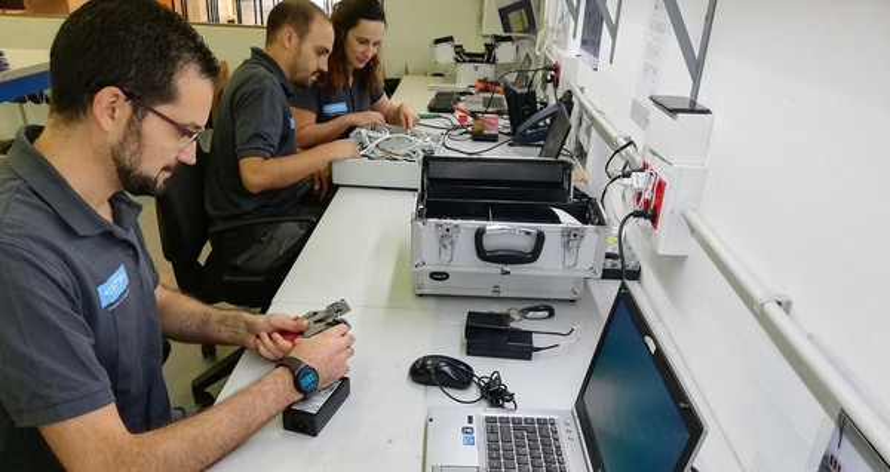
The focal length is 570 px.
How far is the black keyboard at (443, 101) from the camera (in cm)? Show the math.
Edges: (429, 101), (458, 101)
Physical span ≈ 16.3 cm
Span in the image = 458 − 429 = 29 px
Depth = focal length × physical span ÷ span in the image = 570 × 16.3 ÷ 29 = 320.4 cm
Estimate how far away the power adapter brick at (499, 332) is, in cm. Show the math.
Edges: (464, 332), (533, 337)
Physical span ≈ 14.3 cm
Span in the image = √((533 − 464)² + (337 − 332)²) = 69 px
Depth = focal length × physical span ÷ span in the image = 570 × 14.3 ÷ 69 = 118.1 cm
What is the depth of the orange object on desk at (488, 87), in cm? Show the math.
Edges: (474, 84), (503, 88)
Physical span ≈ 17.9 cm
Span in the image = √((503 − 474)² + (88 − 84)²) = 29 px
Depth = focal length × physical span ÷ span in the image = 570 × 17.9 ÷ 29 = 351.8 cm
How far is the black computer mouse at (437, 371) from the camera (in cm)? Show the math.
Edges: (409, 367), (475, 376)
Physical span ≈ 12.5 cm
Span in the image = √((475 − 409)² + (376 − 367)²) = 67 px
Depth = focal length × physical span ÷ span in the image = 570 × 12.5 ÷ 67 = 106.3 cm
